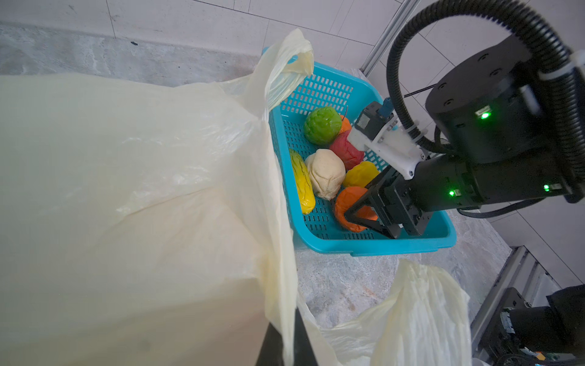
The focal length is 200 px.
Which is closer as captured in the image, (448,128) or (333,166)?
(448,128)

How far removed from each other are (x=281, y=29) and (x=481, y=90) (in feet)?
1.843

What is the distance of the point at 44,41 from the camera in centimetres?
34.5

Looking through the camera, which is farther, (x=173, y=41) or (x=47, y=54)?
(x=173, y=41)

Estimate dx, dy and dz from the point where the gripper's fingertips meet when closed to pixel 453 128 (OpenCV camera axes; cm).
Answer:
(13.7, -9.9, 7.0)

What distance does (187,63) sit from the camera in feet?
1.485

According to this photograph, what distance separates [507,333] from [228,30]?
83.3cm

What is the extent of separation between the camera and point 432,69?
2.241 ft

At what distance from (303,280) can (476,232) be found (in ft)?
1.780

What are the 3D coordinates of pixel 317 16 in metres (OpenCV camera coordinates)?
(0.095, -0.461, 0.573)

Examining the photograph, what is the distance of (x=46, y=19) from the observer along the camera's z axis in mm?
356

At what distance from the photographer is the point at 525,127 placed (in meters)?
0.145

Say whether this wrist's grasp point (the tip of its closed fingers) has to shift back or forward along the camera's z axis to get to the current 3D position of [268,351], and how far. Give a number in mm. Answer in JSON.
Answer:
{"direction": "back", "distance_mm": 28}

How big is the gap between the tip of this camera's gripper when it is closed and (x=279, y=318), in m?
0.014

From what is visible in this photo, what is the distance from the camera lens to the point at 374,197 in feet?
0.857

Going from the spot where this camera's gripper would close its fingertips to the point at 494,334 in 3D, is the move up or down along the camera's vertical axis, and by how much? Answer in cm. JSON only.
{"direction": "down", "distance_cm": 18.5}

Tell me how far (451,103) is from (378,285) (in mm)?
298

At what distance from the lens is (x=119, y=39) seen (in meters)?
0.410

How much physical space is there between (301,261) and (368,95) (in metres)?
0.392

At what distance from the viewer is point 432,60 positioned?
2.236ft

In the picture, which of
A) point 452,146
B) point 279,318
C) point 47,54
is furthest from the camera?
point 47,54

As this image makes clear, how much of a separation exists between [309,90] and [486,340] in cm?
55.8

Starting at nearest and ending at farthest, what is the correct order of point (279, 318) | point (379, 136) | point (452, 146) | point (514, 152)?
point (279, 318) < point (514, 152) < point (452, 146) < point (379, 136)

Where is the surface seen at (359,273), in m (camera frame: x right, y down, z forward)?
(0.132, 0.132, 0.356)

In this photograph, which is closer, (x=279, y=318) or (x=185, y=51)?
(x=279, y=318)

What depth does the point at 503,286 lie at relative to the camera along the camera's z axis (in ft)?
1.472

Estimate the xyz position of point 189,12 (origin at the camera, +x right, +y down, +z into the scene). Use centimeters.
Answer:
(-20.4, -36.5, 44.2)
